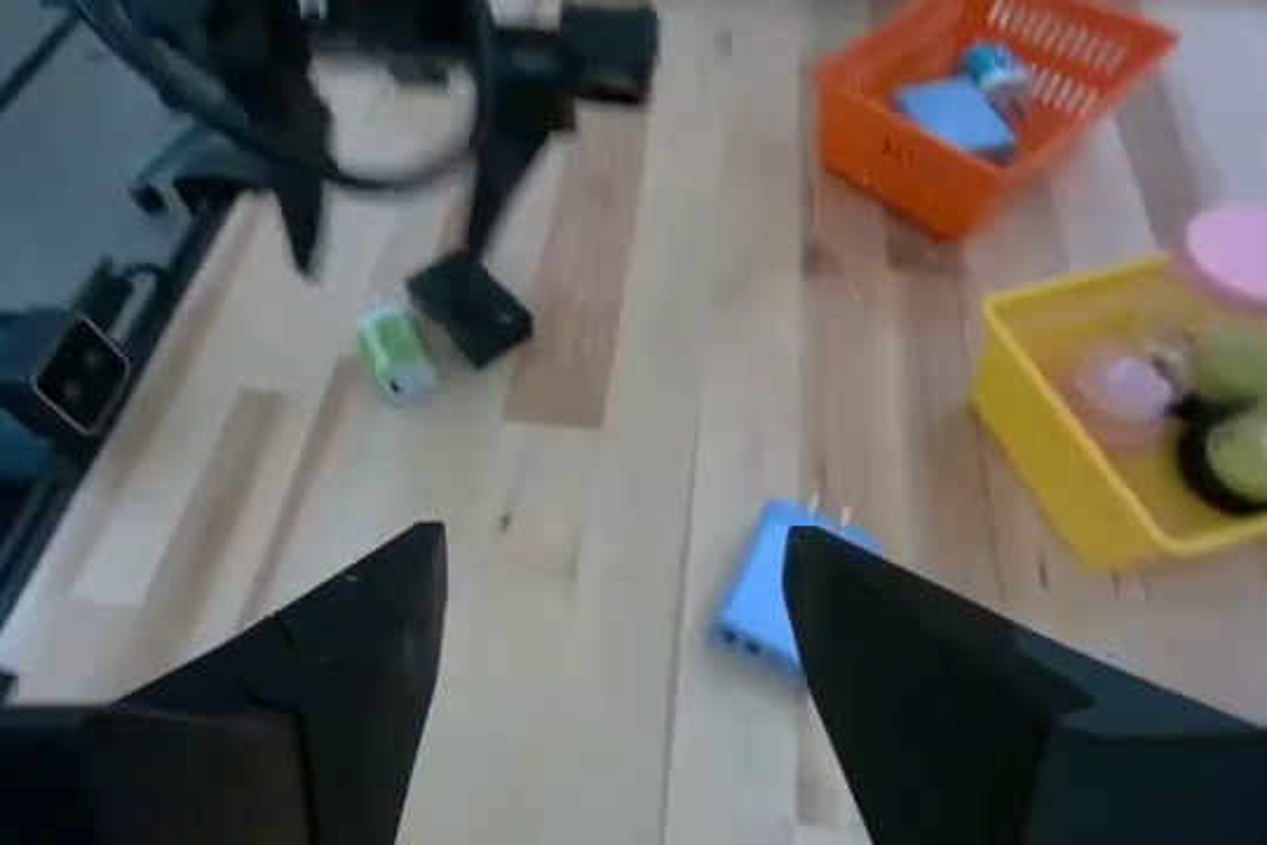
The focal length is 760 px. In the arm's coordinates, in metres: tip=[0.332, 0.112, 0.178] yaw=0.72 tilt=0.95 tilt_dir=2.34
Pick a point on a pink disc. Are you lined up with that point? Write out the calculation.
Pink disc: pixel (1240, 235)
Going straight down, the gripper lands at: (609, 780)
Gap right in the image ≈ 0.214 m
Gap up in the image ≈ 0.147 m
Image right, in the arm's axes = (cos(yaw), sin(yaw)) = (cos(0.72), sin(0.72)) = (0.752, 0.659)
Image up, in the arm's axes = (-sin(yaw), cos(yaw)) = (-0.659, 0.752)
Move = gap right × image right + gap up × image up = 0.214 × (0.752, 0.659) + 0.147 × (-0.659, 0.752) = (0.064, 0.252) m
Goal = tip + move = (0.332, 0.112) + (0.064, 0.252) = (0.396, 0.364) m
Length of the move = √(0.064² + 0.252²) = 0.260 m
Lined up (within 0.02 m)? 0.260 ≥ 0.02, so no
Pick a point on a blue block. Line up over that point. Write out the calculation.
Blue block: pixel (949, 109)
Going straight down, the gripper lands at: (609, 780)
Gap right in the image ≈ 0.192 m
Gap up in the image ≈ 0.318 m
Image right, in the arm's axes = (cos(yaw), sin(yaw)) = (cos(0.72), sin(0.72)) = (0.752, 0.659)
Image up, in the arm's axes = (-sin(yaw), cos(yaw)) = (-0.659, 0.752)
Move = gap right × image right + gap up × image up = 0.192 × (0.752, 0.659) + 0.318 × (-0.659, 0.752) = (-0.065, 0.366) m
Goal = tip + move = (0.332, 0.112) + (-0.065, 0.366) = (0.267, 0.478) m
Length of the move = √((-0.065)² + 0.366²) = 0.372 m
Lined up already (within 0.02 m)? 0.372 ≥ 0.02, so no
